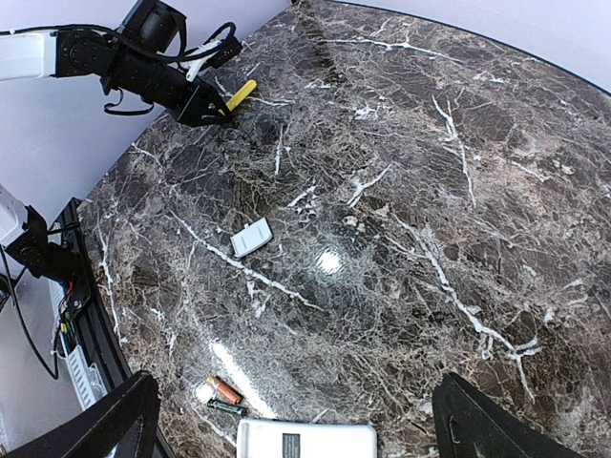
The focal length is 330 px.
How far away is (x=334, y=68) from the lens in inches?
18.52

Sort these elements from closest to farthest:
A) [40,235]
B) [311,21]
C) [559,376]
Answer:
[559,376], [40,235], [311,21]

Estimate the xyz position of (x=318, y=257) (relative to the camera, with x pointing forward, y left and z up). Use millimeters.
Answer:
(341, -23, -29)

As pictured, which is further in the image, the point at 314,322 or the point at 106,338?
the point at 106,338

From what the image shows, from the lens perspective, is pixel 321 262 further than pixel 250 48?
No

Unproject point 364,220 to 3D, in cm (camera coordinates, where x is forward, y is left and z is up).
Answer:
(33.9, -7.1, 0.9)

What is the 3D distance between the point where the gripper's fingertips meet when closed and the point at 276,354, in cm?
22.9

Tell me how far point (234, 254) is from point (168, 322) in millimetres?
122

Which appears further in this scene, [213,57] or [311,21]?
[311,21]

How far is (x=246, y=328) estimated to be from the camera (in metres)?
0.335

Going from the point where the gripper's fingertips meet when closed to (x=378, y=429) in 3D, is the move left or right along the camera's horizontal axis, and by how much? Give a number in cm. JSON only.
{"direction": "right", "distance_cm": 7.1}

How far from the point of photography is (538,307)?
234mm

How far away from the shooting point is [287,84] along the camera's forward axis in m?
0.492

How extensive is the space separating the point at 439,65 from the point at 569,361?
1.319 ft

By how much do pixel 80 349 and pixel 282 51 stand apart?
62.3 cm

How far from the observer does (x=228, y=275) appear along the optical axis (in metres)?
0.373

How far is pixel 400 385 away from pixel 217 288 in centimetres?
22.7

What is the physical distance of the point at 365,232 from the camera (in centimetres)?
33.4

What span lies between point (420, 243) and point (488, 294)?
3.29 inches

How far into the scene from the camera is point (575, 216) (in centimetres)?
24.9

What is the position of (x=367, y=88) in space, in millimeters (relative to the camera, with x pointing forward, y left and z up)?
(426, -99, 200)

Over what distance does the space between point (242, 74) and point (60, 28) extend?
0.351 metres

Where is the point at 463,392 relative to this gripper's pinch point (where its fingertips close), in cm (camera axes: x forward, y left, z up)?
(-1.7, -4.7, 0.6)

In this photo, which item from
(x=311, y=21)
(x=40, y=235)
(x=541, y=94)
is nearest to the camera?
(x=541, y=94)

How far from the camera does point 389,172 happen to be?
35.4 cm

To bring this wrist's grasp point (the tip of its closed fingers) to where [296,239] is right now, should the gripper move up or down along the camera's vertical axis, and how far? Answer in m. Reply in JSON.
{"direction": "up", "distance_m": 0.042}

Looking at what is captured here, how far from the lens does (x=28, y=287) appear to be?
56.2 centimetres
